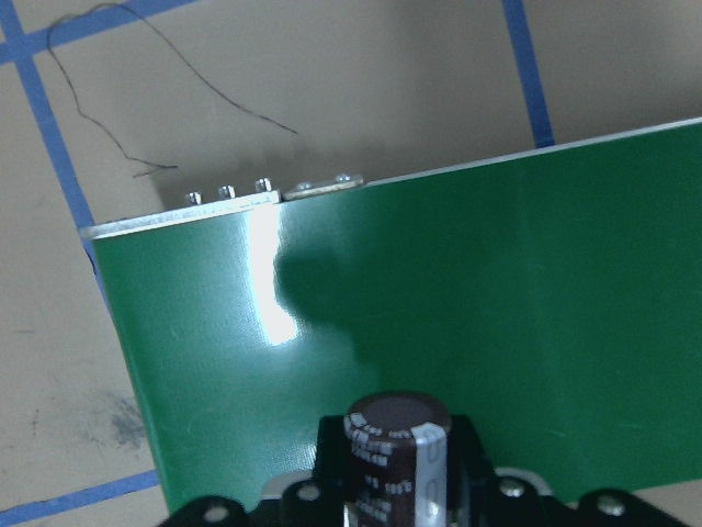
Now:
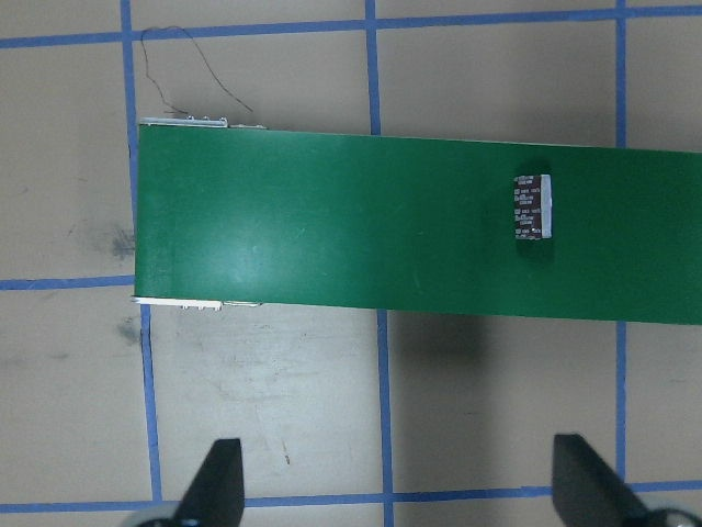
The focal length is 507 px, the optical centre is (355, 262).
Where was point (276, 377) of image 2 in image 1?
out of view
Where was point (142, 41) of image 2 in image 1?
[50, 49]
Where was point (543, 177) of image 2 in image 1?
out of view
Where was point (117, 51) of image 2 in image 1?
[10, 81]
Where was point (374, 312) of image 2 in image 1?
hidden
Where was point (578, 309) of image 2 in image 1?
out of view
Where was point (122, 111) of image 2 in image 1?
[55, 193]
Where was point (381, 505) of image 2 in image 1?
out of view
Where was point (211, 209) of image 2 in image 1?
[288, 375]
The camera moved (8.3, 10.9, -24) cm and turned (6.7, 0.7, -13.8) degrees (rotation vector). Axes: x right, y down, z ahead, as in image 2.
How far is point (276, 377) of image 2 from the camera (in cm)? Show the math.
Match in image 1: out of view, so can't triangulate
Depth ≈ 52.5 cm
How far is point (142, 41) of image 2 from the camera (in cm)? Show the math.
Match in image 1: (50, 49)
Lens distortion: small
Corrected for the turn = (50, 49) rotated by (-6.7, -0.7, 13.8) degrees = (107, 51)
Disparity in x = 107 - 142 = -35 px
Pixels from centre = 107 - 355 = -248 px
Depth = (focal length · move right - pixels from centre · move ahead) / disparity = (507 · 8.3 - (-248) · (-24)) / (-35) = (4208.1 - 5952) / (-35) = -1743.9 / (-35) = 49.8 cm
